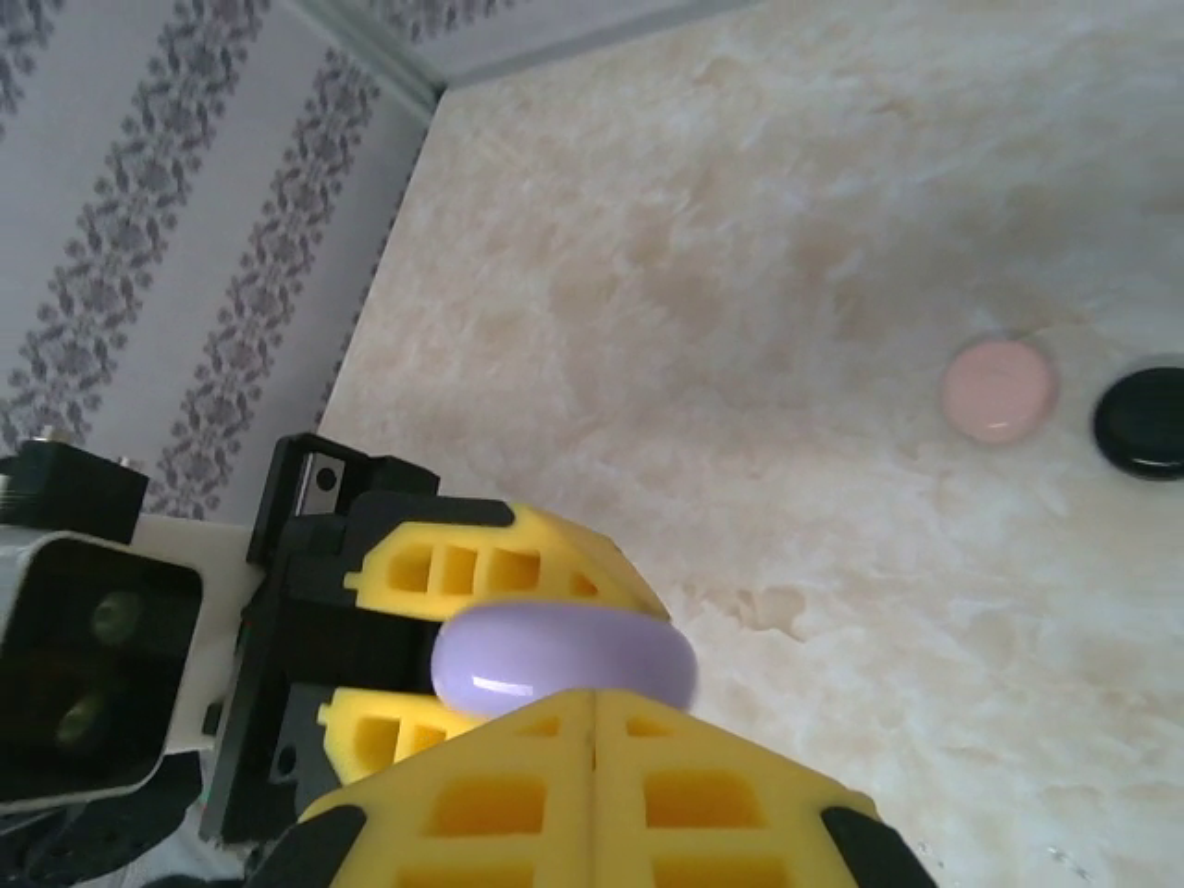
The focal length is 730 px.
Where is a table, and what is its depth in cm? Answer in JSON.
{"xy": [740, 278], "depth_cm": 47.2}
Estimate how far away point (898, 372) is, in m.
0.39
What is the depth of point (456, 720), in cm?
14.0
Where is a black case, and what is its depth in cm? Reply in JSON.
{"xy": [1147, 422], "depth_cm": 29.9}
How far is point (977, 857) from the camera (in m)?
0.30
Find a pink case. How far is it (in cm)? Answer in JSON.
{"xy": [1001, 389], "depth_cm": 33.8}
